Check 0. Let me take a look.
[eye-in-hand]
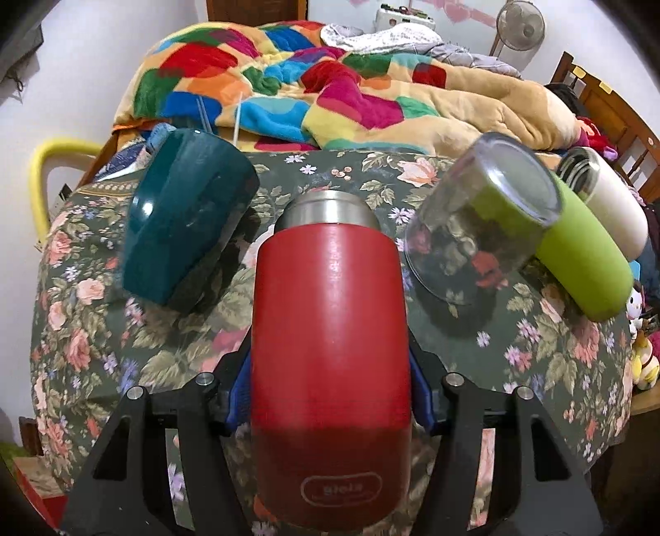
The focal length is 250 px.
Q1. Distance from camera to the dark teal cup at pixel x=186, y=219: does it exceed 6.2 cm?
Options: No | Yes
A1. Yes

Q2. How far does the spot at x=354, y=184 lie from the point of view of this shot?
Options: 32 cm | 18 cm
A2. 18 cm

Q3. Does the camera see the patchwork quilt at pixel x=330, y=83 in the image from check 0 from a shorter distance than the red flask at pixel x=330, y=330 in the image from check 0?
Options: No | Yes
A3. No

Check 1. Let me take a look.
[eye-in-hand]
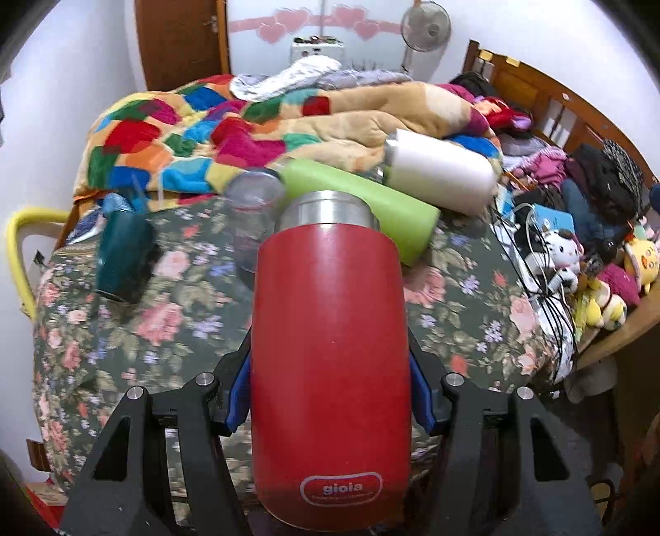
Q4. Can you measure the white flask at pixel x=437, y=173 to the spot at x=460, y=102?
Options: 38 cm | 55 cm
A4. 55 cm

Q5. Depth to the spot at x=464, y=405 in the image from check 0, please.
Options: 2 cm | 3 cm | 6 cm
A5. 6 cm

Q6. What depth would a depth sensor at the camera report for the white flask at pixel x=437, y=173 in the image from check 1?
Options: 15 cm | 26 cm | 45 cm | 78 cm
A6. 26 cm

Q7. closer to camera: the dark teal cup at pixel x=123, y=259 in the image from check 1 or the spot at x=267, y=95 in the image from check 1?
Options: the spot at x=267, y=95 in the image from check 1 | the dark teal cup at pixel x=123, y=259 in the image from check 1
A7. the dark teal cup at pixel x=123, y=259 in the image from check 1

